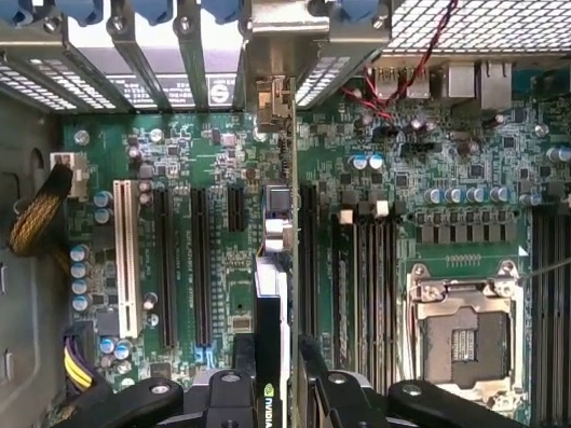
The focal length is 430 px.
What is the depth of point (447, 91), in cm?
22.2
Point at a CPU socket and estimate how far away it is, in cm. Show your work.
Position in the image: (461, 343)
Edge pixels: (407, 338), (524, 338)
Apparent size = 524 − 407 = 117 px
Actual size ≈ 7.4 cm
Distance = focal length × actual size ÷ apparent size = 430 × 7.4 ÷ 117 = 27.2 cm
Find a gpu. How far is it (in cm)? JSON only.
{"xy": [270, 308], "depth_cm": 14.8}
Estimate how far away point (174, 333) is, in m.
0.241
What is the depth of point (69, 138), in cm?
23.5
